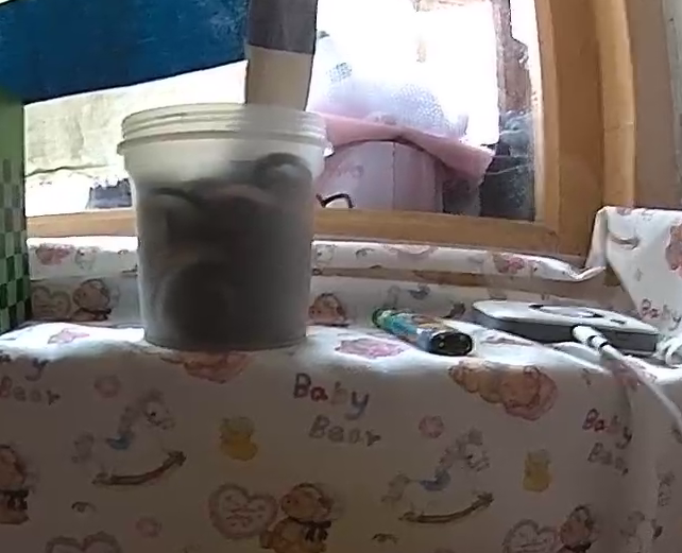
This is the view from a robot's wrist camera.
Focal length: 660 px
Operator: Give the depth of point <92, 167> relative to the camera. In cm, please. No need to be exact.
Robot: Estimated at 34 cm.
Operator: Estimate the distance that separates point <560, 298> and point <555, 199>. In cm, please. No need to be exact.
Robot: The distance is about 9 cm.
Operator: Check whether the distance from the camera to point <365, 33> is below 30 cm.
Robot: No
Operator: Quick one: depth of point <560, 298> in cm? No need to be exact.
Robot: Estimated at 39 cm.
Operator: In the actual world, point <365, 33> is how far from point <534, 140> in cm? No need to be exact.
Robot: I get 14 cm.
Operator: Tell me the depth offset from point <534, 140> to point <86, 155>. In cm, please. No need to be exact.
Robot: Depth difference is -12 cm.
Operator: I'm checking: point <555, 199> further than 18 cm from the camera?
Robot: Yes
